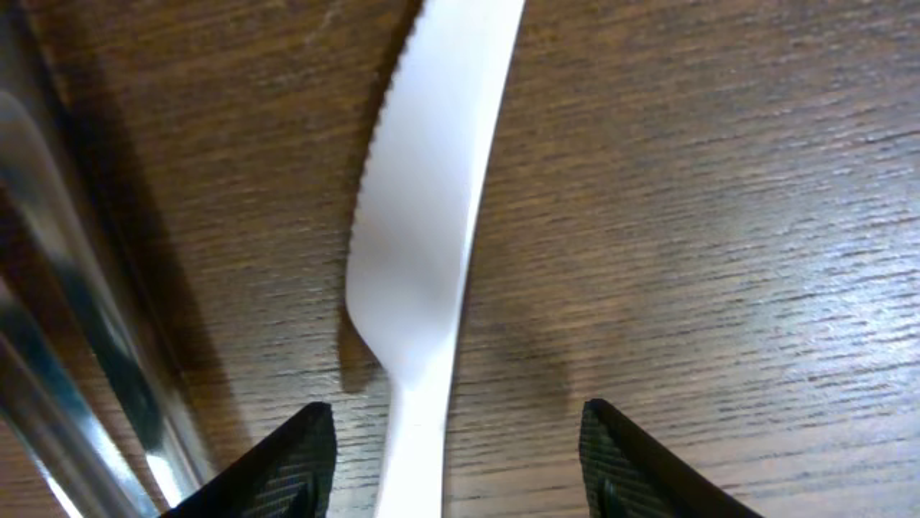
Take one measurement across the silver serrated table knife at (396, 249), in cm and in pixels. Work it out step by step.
Actual size ~ 2.3 cm
Opposite edges: (350, 242), (468, 261)
Apparent size = sqrt((468 - 350)**2 + (261 - 242)**2) = 120 px
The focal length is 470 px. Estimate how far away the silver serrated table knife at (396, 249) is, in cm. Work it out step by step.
Distance = focal length * actual size / apparent size = 470 * 2.3 / 120 = 9.0 cm
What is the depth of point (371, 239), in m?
0.09
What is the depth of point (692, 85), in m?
0.08
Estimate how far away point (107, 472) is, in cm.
11.5
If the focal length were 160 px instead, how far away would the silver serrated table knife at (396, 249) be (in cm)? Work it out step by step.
Distance = focal length * actual size / apparent size = 160 * 2.3 / 120 = 3.1 cm
